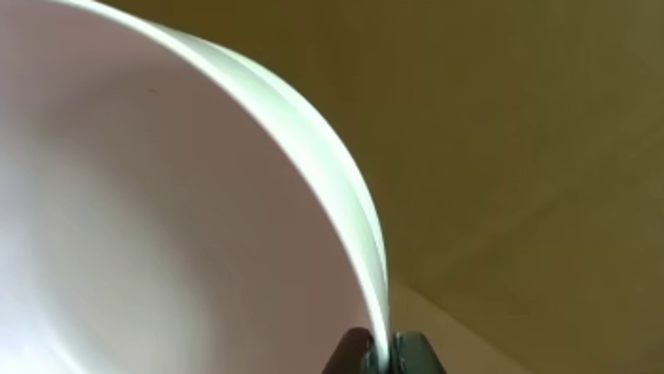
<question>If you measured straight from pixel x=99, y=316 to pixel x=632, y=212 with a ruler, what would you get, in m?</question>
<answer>Approximately 0.389 m</answer>
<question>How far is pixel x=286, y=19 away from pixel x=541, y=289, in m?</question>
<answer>Approximately 0.295 m</answer>
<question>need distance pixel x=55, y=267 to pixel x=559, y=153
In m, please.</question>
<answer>Approximately 0.355 m</answer>
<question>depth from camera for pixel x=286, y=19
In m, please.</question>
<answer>Approximately 0.429 m</answer>
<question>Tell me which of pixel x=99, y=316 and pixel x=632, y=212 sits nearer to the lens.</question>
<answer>Pixel x=99, y=316</answer>
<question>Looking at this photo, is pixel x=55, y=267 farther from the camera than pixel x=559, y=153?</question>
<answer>Nope</answer>
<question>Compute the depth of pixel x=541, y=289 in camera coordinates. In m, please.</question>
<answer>Approximately 0.498 m</answer>
